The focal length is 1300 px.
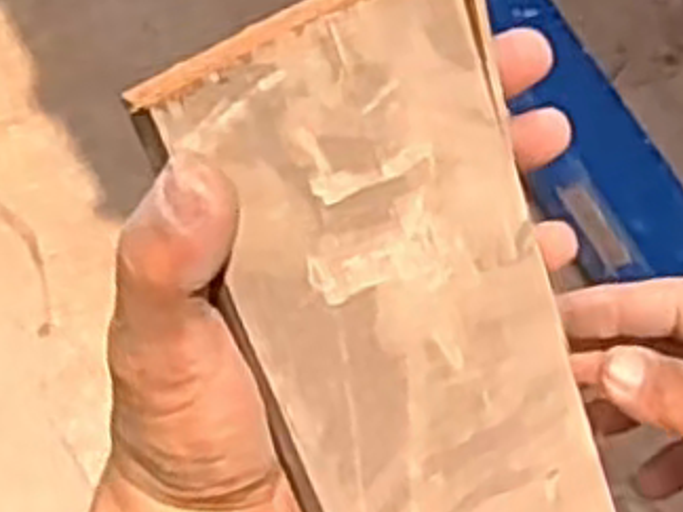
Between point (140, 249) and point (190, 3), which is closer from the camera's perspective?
point (140, 249)

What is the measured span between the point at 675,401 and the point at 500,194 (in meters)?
0.093

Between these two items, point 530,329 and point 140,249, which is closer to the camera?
point 140,249

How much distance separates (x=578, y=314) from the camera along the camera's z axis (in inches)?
17.91

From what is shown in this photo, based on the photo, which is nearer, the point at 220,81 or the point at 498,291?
the point at 220,81

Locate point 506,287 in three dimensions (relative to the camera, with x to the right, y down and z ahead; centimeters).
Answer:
(5.0, 1.0, 39.4)

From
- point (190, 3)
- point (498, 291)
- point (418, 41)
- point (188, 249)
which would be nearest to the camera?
point (188, 249)

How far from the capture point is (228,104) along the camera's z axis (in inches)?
12.69

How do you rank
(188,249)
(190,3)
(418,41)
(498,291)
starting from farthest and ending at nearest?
(190,3) > (498,291) > (418,41) > (188,249)

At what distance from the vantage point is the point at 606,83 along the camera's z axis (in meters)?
1.475

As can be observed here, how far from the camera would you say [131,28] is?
160.4 cm

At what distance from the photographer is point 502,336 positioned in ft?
1.311

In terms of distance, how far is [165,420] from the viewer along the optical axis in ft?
1.127

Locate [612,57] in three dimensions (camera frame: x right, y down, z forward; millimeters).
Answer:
(319, -234, 1521)

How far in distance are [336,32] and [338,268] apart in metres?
0.064

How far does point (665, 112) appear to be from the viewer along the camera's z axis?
1465 millimetres

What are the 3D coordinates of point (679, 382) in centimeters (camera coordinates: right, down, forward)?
(10.9, 4.1, 41.2)

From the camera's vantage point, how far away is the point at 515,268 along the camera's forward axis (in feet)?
1.290

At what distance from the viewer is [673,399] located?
1.354ft

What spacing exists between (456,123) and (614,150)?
1.120 m

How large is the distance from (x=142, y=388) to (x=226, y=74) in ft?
0.274

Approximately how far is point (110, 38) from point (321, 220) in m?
1.310

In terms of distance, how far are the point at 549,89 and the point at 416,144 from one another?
1144 mm
